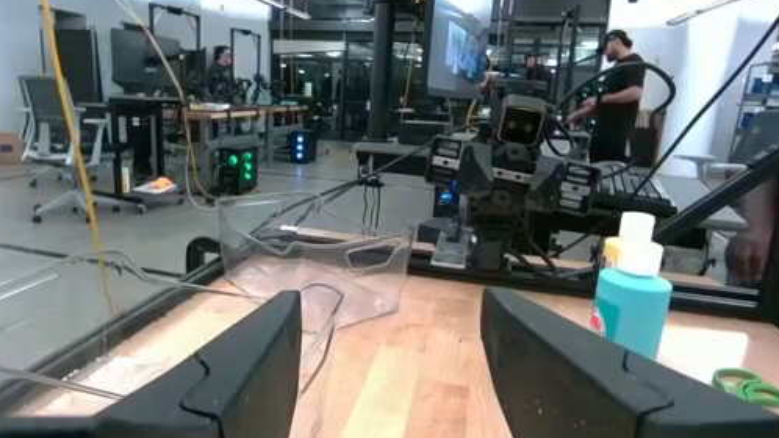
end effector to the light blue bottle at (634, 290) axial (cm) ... 23
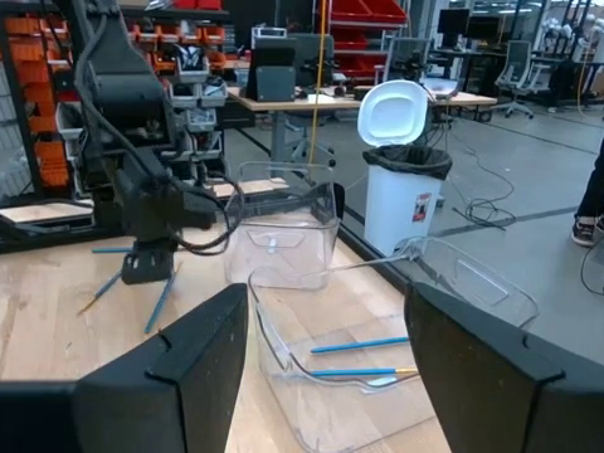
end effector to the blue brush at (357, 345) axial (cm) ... 30
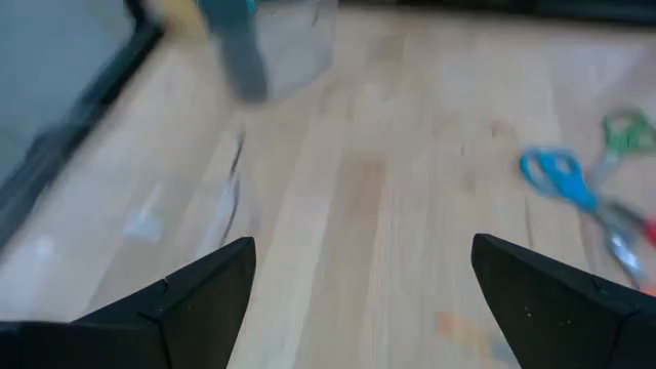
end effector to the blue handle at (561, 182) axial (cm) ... 21
